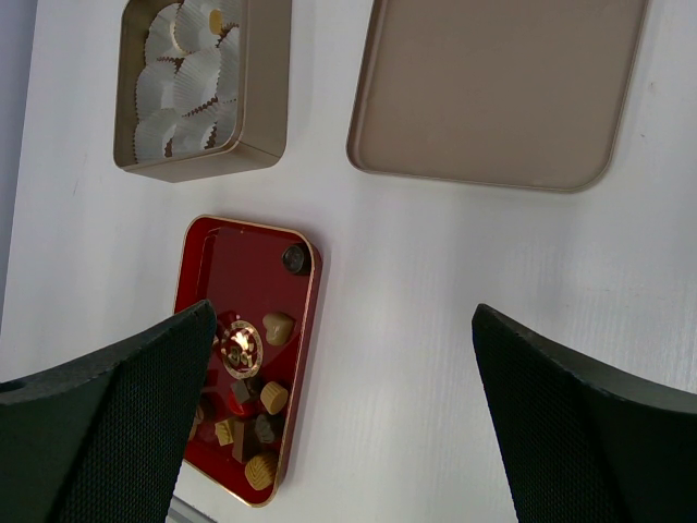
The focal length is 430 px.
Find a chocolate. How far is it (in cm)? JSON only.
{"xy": [269, 425], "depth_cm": 35.7}
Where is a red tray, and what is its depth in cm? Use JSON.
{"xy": [233, 267], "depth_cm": 41.3}
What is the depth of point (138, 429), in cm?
9.6
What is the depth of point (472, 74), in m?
0.30
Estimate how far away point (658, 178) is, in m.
0.24
